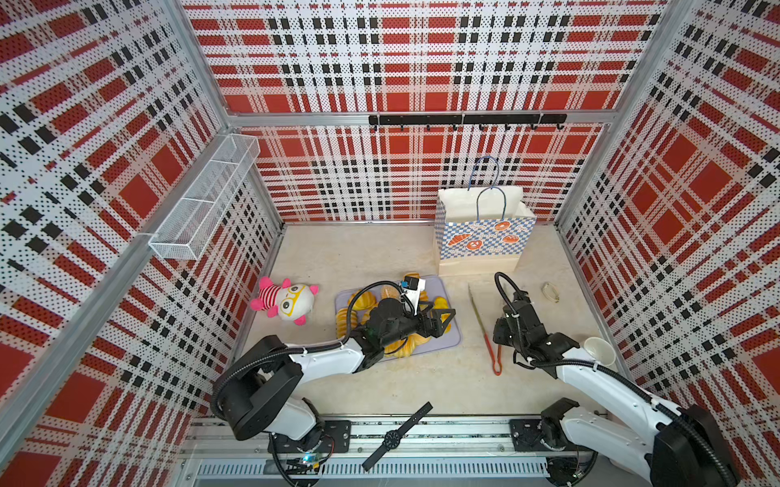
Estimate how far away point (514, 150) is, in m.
1.030
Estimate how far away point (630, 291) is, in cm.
89.1
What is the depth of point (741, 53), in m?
0.594
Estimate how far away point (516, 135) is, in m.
0.984
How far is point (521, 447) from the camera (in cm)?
72.5
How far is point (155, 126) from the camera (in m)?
0.676
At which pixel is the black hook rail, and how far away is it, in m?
(427, 120), 0.899 m
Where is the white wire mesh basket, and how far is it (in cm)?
(185, 233), 69.2 cm
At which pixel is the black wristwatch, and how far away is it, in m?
(393, 439), 0.741 m
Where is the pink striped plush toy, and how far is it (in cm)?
(288, 300), 91.7 cm
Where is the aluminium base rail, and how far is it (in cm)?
(433, 448), 74.0 cm
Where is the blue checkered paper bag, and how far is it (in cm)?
(482, 226), 88.8 cm
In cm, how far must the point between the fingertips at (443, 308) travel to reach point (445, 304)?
17.6
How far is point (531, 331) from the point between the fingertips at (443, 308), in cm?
23.2
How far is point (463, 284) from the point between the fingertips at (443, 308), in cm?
24.3
